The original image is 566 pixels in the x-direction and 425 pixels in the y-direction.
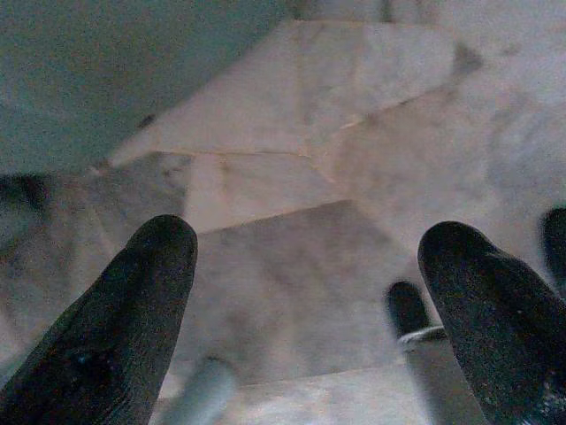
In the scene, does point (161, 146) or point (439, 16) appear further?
point (161, 146)

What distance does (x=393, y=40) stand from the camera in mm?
604

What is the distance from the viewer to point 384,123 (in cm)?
61.7

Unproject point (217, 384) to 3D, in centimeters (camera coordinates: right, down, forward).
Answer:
(-12.1, 31.7, 65.4)

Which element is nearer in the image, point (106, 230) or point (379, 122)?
point (379, 122)

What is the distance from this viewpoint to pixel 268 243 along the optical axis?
0.67 meters

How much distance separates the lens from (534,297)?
6.5 cm

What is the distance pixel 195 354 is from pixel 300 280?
26.7 cm

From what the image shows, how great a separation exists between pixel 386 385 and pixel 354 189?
1.171 ft

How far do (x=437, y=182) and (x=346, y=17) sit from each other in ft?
1.06

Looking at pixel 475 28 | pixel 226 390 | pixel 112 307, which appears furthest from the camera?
pixel 226 390

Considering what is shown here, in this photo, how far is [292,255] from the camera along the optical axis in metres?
0.66

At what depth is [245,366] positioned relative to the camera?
69.3 cm

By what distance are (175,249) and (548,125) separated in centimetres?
67.7

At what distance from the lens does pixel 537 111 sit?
0.57 meters

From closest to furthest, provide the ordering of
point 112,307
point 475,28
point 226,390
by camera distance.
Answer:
point 112,307, point 475,28, point 226,390

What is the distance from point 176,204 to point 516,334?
26.82 inches

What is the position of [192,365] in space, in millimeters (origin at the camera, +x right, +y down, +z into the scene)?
(-184, 307, 715)

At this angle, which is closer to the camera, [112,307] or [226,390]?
[112,307]

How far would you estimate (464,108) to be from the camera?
0.59 meters

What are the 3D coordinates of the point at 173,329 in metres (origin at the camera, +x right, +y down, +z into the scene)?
(-0.026, 0.028, 0.085)

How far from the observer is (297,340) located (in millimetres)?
666

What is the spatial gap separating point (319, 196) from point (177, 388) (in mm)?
487
